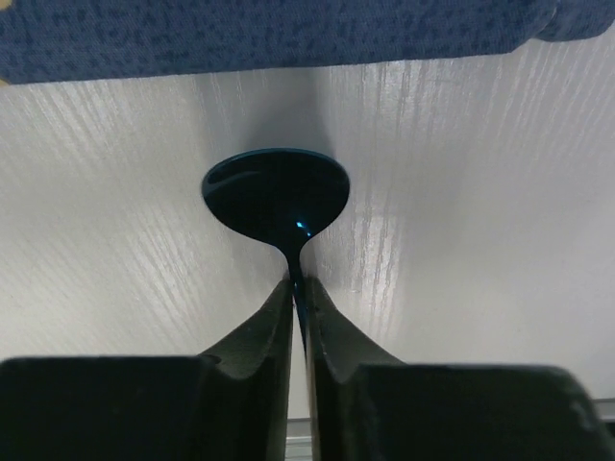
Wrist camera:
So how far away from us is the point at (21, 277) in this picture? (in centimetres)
13.2 centimetres
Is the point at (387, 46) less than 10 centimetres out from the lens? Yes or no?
Yes
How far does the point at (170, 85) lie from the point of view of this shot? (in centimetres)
8.7 centimetres
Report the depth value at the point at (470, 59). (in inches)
3.4 inches
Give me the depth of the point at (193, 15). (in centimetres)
7.5 centimetres
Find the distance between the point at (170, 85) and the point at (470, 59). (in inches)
2.7 inches
